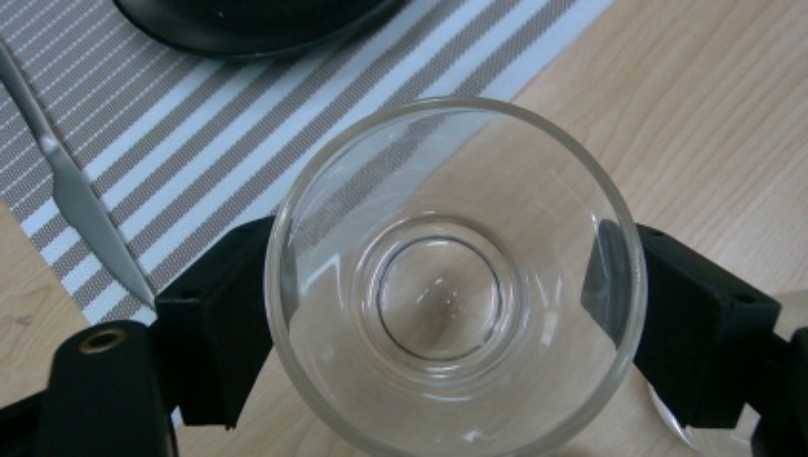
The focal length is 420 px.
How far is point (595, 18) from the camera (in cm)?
21.9
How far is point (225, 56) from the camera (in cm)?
22.0
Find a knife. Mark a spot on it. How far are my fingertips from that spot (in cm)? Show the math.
Where the fingertips would meet: pixel (439, 256), depth ≈ 11.4 cm
Knife: pixel (75, 195), depth ≈ 22.9 cm
Forward = object depth − fingertip depth = 22.9 − 11.4 = 11.5 cm
Right of the fingertips ≈ -19.3 cm
Down from the fingertips ≈ -2.6 cm
Straight-line distance = √(forward² + right² + down²) = √(11.5² + (-19.3)² + (-2.6)²) = 22.6 cm
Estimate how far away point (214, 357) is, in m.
0.069
